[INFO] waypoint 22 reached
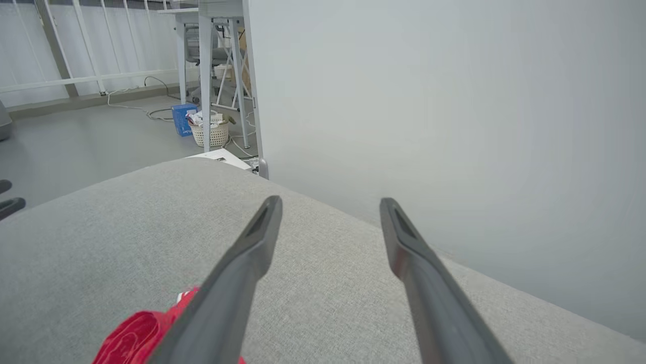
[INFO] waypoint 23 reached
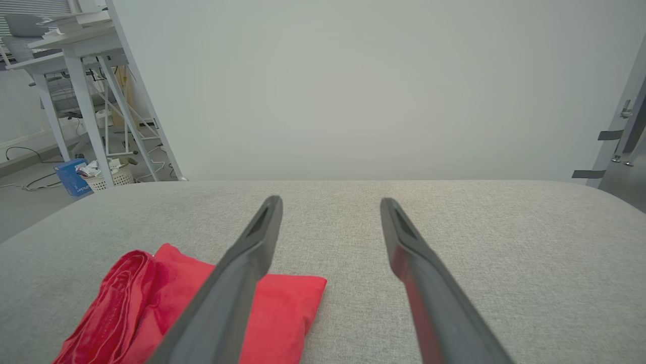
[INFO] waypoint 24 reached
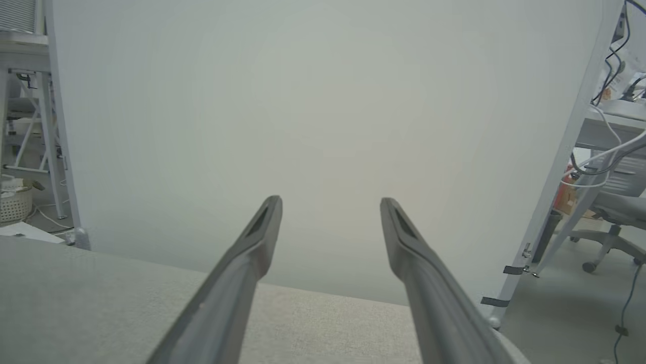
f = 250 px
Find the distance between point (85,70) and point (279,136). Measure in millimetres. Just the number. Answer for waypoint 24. 525
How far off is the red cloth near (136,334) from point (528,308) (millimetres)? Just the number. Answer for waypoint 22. 418
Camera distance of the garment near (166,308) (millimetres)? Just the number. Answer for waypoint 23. 214
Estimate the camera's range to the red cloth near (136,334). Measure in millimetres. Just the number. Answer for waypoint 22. 197
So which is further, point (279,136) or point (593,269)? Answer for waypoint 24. point (593,269)
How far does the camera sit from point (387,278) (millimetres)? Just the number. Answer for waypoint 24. 602
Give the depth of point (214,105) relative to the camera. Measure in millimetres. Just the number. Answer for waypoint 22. 2468
